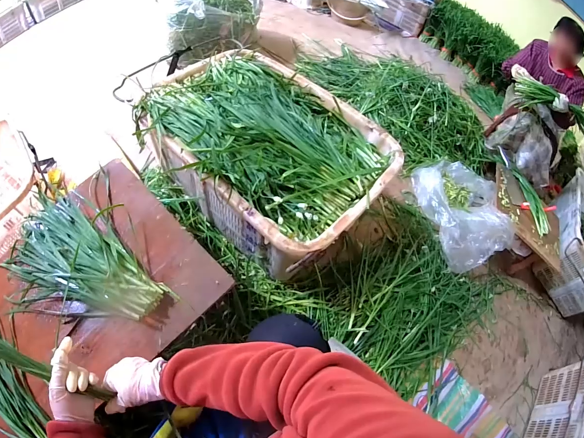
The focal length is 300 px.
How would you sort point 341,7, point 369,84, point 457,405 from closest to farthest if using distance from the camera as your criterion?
1. point 457,405
2. point 369,84
3. point 341,7

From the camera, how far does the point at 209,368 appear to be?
32.3 cm

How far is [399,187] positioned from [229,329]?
89.2cm

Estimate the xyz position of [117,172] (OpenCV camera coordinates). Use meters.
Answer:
(-0.397, -0.114, 0.605)

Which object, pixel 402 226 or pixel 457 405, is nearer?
pixel 457 405

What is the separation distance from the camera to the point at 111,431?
0.525 meters

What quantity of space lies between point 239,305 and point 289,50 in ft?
5.102

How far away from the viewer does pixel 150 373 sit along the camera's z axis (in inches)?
13.01

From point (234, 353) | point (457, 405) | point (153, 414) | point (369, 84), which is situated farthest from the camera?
point (369, 84)

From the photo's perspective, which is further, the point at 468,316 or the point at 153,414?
the point at 468,316

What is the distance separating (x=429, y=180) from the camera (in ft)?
3.597

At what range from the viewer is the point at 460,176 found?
1184 millimetres

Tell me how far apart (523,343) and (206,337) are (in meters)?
1.360

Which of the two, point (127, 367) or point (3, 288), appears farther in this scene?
point (3, 288)

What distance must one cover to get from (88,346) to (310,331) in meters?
0.400

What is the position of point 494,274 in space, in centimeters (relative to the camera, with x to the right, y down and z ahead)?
(90.1, 22.2, 109.3)

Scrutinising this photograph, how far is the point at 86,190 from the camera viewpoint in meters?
0.569

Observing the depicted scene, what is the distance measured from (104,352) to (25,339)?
0.652 ft

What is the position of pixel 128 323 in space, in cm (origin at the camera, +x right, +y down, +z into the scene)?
(-28.9, 18.7, 46.1)

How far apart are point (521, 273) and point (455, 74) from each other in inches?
66.38

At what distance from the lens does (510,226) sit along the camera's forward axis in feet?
2.802

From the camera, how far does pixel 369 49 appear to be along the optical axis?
181.9 centimetres

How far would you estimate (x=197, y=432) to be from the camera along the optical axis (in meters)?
0.500
